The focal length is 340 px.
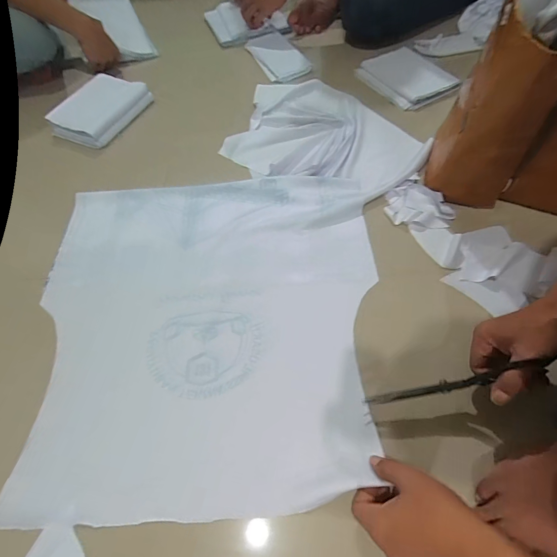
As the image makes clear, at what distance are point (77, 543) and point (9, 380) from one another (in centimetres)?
32.4

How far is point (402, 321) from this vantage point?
0.528 meters

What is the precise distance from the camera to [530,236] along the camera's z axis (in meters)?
0.588

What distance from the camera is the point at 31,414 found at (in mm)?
578

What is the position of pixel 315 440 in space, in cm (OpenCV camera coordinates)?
(4.9, 21.4, 44.7)

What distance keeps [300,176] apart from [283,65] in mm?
436

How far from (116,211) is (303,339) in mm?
446

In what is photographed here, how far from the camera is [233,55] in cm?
94.7

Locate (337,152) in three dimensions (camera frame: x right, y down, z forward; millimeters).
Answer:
(121, -261, 698)

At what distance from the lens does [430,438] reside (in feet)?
1.446

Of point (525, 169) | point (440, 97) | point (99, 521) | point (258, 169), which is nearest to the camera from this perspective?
point (99, 521)

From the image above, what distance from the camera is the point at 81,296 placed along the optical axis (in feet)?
1.857

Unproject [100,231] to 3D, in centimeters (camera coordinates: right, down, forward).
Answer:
(-33.2, -8.7, 62.9)

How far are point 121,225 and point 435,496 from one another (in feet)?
2.066

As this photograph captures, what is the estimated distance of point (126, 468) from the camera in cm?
43.5

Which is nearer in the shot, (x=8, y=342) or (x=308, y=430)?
(x=308, y=430)

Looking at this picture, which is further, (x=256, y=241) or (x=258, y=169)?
(x=258, y=169)

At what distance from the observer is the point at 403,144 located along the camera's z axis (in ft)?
2.360

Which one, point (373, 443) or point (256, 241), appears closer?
point (373, 443)

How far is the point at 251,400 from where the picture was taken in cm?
48.1

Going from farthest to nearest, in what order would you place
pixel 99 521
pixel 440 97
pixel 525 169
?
pixel 440 97 → pixel 525 169 → pixel 99 521

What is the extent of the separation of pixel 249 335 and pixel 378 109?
0.623 m

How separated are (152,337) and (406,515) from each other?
0.407 metres
